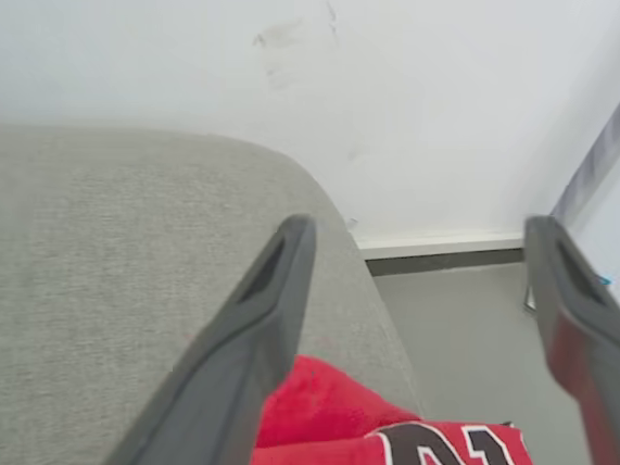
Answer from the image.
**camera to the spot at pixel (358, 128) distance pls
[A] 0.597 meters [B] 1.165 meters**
[A]

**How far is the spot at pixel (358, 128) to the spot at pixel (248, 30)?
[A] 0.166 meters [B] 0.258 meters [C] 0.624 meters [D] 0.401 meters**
[A]

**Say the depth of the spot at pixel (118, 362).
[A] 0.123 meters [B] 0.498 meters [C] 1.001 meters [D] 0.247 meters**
[D]

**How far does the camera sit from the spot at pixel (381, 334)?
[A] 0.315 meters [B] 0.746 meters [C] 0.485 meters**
[A]

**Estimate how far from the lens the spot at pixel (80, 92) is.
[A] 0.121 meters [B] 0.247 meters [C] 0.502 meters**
[C]

